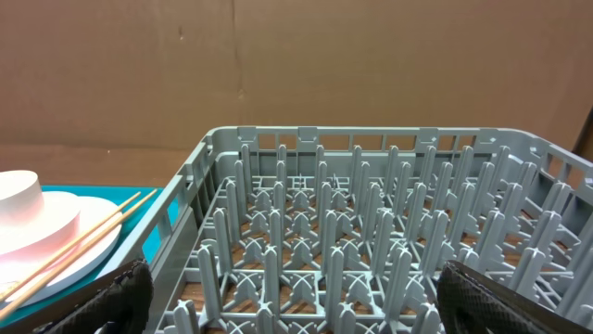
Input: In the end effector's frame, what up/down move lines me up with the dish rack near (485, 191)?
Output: 140 mm down.
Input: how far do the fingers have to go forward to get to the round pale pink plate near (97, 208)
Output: 263 mm.
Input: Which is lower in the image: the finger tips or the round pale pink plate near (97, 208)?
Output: The finger tips.
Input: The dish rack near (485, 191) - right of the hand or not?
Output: Yes.
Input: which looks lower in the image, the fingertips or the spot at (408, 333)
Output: The spot at (408, 333).
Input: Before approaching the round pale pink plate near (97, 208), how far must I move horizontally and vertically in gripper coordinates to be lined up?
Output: 262 mm left, 145 mm down.
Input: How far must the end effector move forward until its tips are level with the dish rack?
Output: 303 mm.
